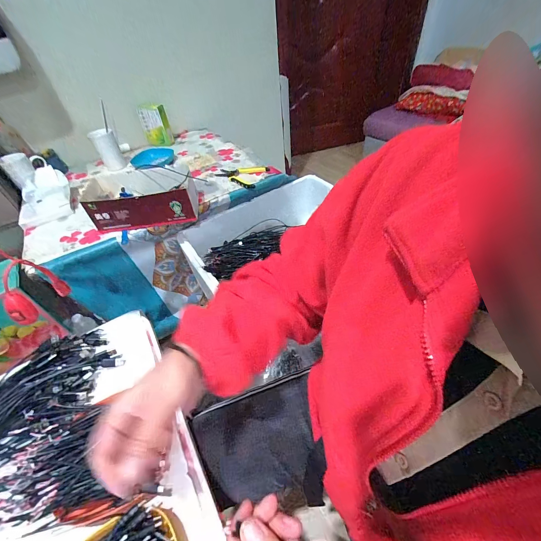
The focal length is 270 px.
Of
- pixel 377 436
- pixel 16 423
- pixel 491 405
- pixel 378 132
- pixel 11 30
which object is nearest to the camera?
pixel 491 405

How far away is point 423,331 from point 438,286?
0.104 ft

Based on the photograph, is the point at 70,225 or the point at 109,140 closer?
the point at 70,225

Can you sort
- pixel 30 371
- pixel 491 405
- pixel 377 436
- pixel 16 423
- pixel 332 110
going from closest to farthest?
pixel 491 405 < pixel 377 436 < pixel 16 423 < pixel 30 371 < pixel 332 110

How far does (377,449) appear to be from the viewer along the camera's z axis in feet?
0.728

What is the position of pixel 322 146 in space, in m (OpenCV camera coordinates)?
(0.401, -0.939, 2.033)

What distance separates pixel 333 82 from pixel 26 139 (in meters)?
1.510

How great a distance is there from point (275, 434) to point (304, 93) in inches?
68.28

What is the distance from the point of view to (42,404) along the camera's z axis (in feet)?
1.289

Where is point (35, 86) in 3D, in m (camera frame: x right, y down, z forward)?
(-0.692, -0.543, 0.801)

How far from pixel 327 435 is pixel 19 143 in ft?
4.004

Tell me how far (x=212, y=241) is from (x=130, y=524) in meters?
0.695

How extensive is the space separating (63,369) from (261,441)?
33.0 centimetres

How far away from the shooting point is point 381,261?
0.234 meters

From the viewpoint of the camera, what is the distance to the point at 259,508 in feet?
0.702

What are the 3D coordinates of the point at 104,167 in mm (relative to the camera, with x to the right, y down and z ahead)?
(-591, -369, 963)

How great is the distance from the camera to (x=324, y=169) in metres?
1.989

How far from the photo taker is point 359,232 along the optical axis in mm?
254

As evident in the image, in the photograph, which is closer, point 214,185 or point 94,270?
point 94,270

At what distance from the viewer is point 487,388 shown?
183mm

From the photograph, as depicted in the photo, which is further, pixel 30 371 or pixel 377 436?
pixel 30 371

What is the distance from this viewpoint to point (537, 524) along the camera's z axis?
0.148 meters

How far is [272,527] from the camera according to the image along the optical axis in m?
0.210
